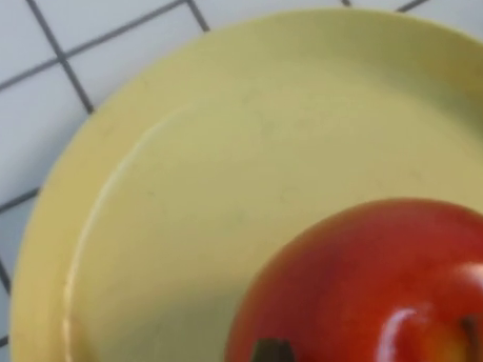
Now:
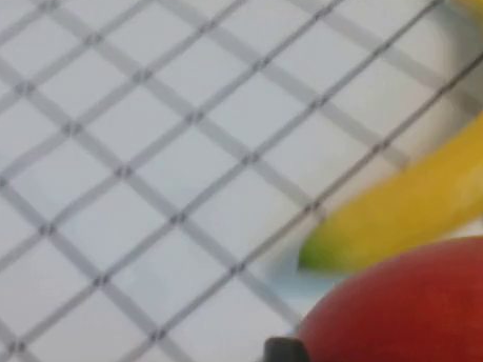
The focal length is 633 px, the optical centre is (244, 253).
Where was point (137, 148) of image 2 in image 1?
out of view
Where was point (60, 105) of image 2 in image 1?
out of view
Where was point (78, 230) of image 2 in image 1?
out of view
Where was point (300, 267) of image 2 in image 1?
out of view
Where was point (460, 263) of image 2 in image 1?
moved
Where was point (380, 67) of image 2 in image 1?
out of view
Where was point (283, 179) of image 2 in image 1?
out of view
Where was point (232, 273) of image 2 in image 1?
out of view
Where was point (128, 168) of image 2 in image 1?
out of view
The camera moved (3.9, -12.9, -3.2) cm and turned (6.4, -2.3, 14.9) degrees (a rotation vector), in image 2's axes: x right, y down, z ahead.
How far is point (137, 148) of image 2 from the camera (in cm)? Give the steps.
In image 1: out of view, so can't triangulate
Estimated depth ≈ 31.7 cm
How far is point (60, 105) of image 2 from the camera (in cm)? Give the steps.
In image 1: out of view, so can't triangulate
Estimated depth ≈ 33.3 cm
